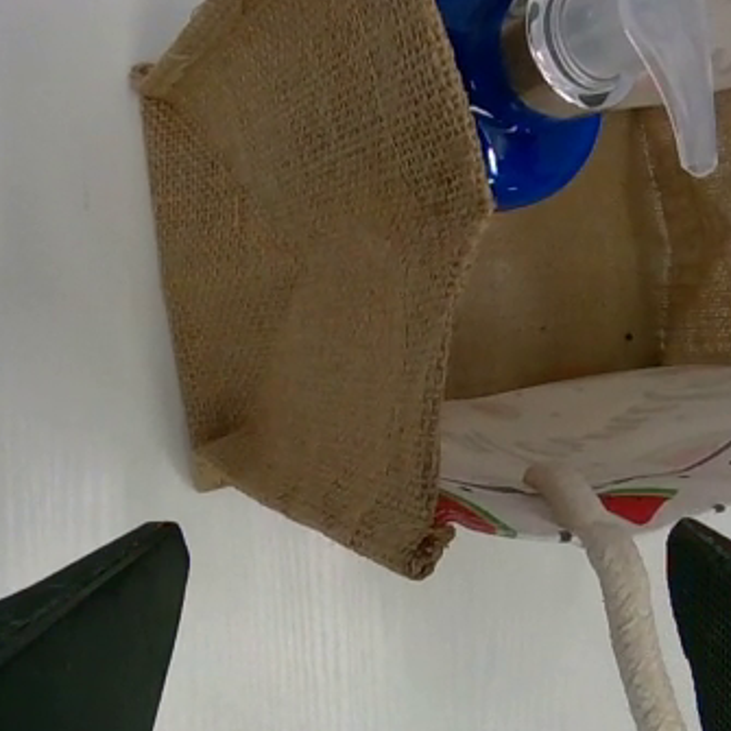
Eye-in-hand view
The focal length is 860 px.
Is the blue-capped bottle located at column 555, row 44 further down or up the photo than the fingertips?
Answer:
In the photo, the blue-capped bottle located at column 555, row 44 appears further up.
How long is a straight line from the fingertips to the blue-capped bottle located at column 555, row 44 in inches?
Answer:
The blue-capped bottle located at column 555, row 44 lies roughly 3.7in from the fingertips.
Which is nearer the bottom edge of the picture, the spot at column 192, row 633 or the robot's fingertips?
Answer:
The spot at column 192, row 633 is closer to the bottom edge than the robot's fingertips.
